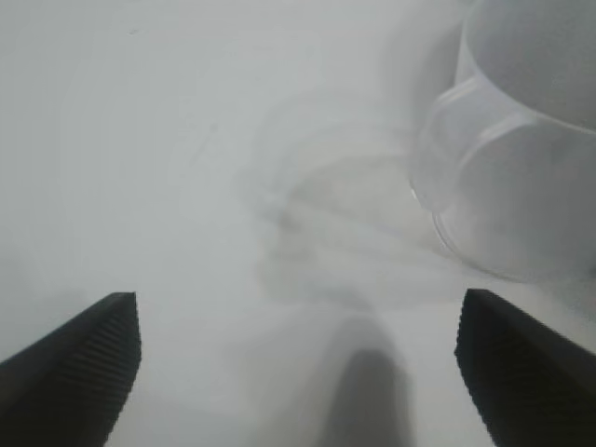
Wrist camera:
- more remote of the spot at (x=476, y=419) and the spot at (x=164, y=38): spot at (x=164, y=38)
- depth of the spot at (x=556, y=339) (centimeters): 9.4
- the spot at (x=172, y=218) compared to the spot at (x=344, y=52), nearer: spot at (x=172, y=218)
